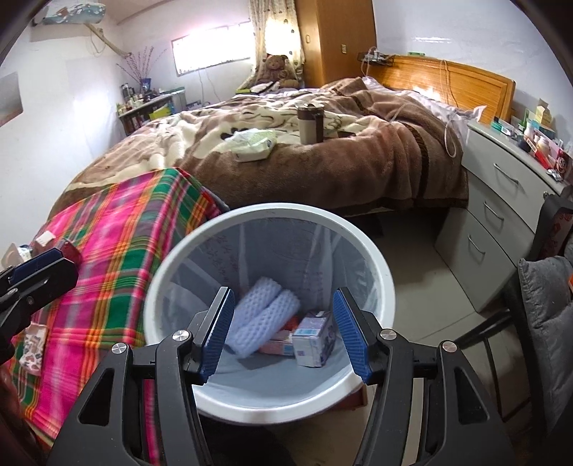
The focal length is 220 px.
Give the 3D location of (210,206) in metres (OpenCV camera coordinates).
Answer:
(-0.170, -0.077, 0.507)

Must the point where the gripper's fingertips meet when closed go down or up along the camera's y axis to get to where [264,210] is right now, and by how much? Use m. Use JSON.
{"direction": "up", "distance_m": 0.072}

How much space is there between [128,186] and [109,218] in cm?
12.0

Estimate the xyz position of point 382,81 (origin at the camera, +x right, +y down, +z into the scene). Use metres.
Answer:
(0.788, -1.221, 1.265)

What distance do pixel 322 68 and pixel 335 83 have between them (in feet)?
0.635

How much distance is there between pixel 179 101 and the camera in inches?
74.80

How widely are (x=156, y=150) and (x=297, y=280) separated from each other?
2.406 ft

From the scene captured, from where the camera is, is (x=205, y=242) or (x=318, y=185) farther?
(x=318, y=185)

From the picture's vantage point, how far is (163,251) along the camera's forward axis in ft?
0.917

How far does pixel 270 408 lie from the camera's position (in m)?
0.114

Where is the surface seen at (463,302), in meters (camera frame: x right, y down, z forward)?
(0.689, 0.239, 0.596)

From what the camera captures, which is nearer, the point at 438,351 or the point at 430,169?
the point at 438,351

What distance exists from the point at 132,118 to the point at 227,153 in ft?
7.158

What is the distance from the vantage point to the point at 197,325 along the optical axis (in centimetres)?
8.5

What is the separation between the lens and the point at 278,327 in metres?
0.268

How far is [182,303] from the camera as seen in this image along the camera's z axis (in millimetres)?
227

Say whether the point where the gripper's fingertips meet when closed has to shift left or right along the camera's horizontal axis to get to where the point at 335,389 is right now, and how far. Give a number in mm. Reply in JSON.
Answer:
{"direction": "right", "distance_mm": 35}

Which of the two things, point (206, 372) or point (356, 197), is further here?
point (356, 197)

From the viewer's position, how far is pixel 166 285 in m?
0.212

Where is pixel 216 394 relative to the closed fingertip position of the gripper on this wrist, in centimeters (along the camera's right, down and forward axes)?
(-5.1, 8.2, 0.3)

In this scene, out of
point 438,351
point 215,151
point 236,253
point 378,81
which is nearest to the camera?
point 438,351

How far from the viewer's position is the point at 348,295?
0.347 feet

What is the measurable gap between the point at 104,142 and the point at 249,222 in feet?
7.344

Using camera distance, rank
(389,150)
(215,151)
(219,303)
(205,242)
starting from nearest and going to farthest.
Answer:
1. (219,303)
2. (205,242)
3. (389,150)
4. (215,151)

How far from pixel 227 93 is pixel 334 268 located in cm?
259.8

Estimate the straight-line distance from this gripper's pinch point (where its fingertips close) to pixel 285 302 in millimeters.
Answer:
164

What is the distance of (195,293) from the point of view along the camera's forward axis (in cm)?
25.5
